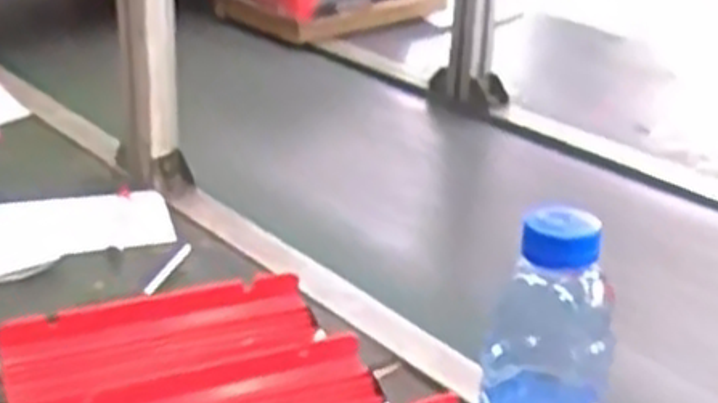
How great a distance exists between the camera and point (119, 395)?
507 millimetres

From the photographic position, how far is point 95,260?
36.53 inches

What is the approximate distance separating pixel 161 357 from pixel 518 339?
202mm

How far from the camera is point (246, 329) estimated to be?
0.575m

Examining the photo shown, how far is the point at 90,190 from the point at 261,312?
499 mm

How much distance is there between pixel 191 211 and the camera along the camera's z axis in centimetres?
101.7

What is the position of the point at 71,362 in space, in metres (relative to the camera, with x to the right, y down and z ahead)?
(-0.147, 0.082, 0.544)

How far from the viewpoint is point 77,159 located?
1.108 m

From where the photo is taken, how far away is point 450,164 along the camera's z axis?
1211 millimetres

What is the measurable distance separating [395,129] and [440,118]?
0.198 ft

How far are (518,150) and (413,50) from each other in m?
0.397

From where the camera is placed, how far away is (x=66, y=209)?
3.221 feet

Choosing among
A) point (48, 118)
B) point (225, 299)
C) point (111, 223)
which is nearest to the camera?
point (225, 299)

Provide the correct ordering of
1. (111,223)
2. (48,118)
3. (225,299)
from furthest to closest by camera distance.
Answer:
(48,118) > (111,223) > (225,299)

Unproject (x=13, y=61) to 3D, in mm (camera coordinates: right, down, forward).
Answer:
(-443, -178, 1391)

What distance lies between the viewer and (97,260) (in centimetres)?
92.9

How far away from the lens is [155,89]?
99.6 centimetres

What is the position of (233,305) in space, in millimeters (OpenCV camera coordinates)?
(-68, 57, 586)

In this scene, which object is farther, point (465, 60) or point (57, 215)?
point (465, 60)

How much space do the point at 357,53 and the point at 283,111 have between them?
13.60 inches

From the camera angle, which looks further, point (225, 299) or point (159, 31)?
point (159, 31)

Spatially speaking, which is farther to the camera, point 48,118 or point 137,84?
point 48,118

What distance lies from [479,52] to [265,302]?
0.724 meters
